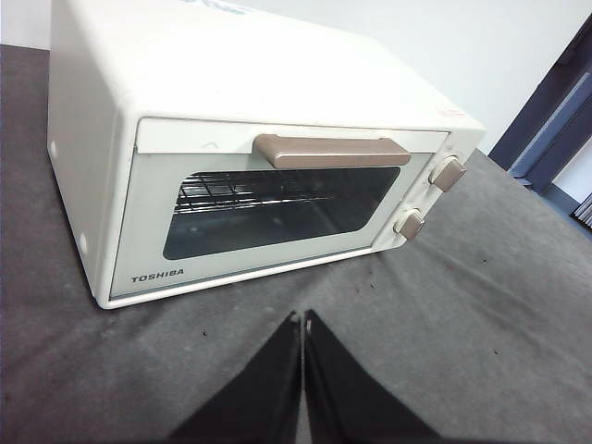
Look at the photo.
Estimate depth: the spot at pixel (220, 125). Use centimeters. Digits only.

26

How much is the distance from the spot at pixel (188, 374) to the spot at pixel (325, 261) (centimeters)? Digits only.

19

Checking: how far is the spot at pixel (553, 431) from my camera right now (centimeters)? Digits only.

44

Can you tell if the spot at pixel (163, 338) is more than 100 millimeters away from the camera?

yes

